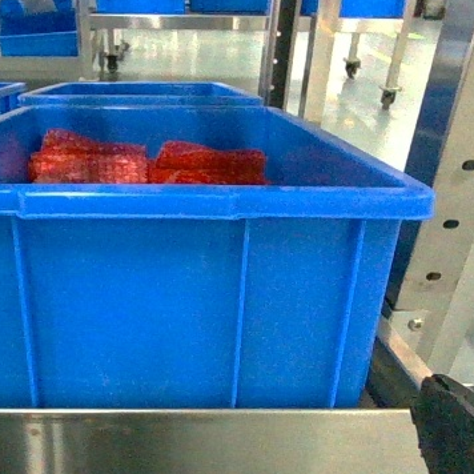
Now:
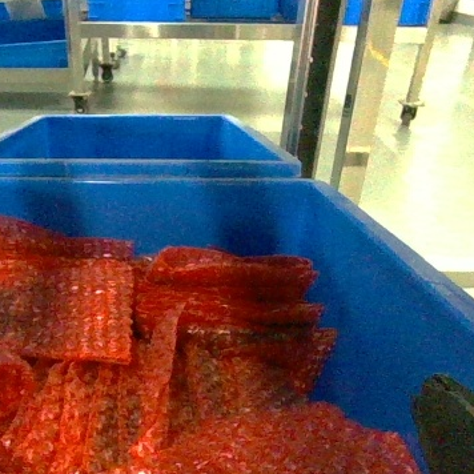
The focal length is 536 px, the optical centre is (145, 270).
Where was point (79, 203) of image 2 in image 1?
[108, 122]
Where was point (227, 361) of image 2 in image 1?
hidden
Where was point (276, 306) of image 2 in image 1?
[239, 178]
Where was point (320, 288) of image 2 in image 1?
[269, 170]
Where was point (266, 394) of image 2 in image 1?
hidden
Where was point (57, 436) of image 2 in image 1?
hidden
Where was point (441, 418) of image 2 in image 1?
on the gripper
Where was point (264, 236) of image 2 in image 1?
[235, 146]
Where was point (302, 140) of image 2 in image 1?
[273, 95]
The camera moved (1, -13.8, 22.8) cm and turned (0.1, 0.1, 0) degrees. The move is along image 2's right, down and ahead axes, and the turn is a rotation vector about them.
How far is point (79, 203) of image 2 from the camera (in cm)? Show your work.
In image 1: (108, 122)
Lens distortion: small
Without the rotation = (108, 122) rotated by (-0.1, -0.1, 0) degrees = (107, 123)
Shift in y = 123 - 203 = -80 px
Pixels from centre = 123 - 270 = -147 px
Depth = (focal length × move down - pixels from centre × move ahead) / shift = (536 × (-13.8) - (-147) × 22.8) / (-80) = (-7396.8 - (-3351.6)) / (-80) = -4045.2 / (-80) = 50.6 cm
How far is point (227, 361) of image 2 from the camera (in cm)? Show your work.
In image 1: hidden, so can't triangulate
Depth by eye ≈ 39.4 cm
